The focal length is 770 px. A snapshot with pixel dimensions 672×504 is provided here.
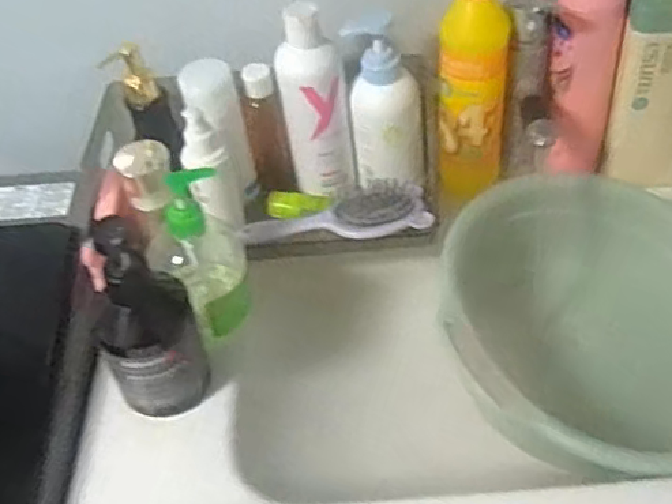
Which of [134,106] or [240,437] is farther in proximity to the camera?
[134,106]

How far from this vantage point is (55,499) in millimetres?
587

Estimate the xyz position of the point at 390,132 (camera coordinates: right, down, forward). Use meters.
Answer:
(0.051, -0.111, 0.712)

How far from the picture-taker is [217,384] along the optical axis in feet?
2.145

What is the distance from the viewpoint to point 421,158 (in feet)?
2.435

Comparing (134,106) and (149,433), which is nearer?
(149,433)

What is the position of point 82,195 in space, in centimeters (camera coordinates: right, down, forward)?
(-23.8, -5.3, 72.7)

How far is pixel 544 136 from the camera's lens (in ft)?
2.150

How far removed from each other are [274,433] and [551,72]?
1.342ft

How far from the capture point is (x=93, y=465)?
1.999ft

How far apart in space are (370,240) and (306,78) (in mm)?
161

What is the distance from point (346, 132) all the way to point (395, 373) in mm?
244

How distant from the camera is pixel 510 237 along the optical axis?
2.544ft

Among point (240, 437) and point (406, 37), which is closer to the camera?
point (240, 437)

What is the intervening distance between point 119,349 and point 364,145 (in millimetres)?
306

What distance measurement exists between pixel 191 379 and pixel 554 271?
372 mm

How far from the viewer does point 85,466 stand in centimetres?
60.8

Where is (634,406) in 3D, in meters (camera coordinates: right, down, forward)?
(0.277, 0.143, 0.702)

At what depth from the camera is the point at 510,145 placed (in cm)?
74.1

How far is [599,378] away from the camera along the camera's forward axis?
2.380 feet

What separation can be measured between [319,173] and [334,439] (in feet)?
0.820
